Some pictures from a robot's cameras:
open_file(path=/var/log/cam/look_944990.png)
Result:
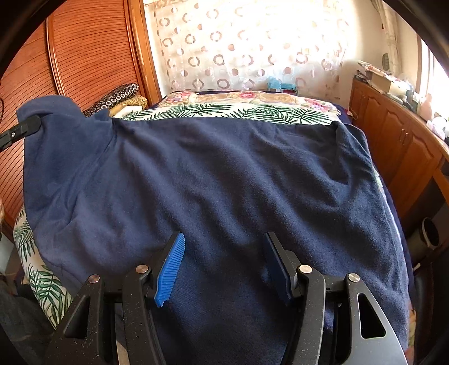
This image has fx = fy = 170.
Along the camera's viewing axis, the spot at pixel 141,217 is 0.146 metres out.
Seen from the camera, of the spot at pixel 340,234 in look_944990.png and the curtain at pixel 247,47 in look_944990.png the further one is the curtain at pixel 247,47 in look_944990.png.
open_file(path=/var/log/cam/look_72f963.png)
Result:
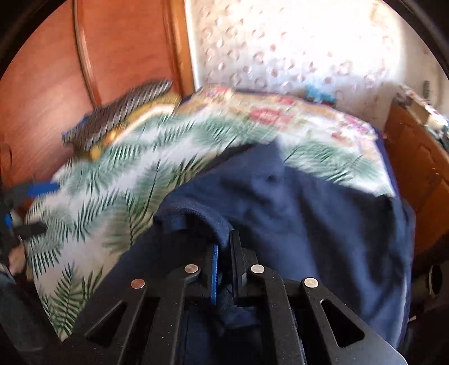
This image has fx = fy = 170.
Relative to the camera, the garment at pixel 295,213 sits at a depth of 0.164 metres.
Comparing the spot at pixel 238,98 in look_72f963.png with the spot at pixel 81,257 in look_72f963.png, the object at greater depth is the spot at pixel 238,98 in look_72f963.png.
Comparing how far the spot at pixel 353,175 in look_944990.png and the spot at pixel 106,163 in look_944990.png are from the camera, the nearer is the spot at pixel 353,175 in look_944990.png.
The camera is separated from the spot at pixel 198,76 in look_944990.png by 1.749 metres.
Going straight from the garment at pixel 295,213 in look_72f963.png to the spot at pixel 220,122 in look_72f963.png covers 0.218 metres.
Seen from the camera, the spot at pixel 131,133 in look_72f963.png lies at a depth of 0.302 metres.
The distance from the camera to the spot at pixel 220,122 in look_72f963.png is 0.303 metres.
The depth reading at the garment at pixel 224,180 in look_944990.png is 0.168 metres.
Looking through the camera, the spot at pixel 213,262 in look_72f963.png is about 0.083 metres away.
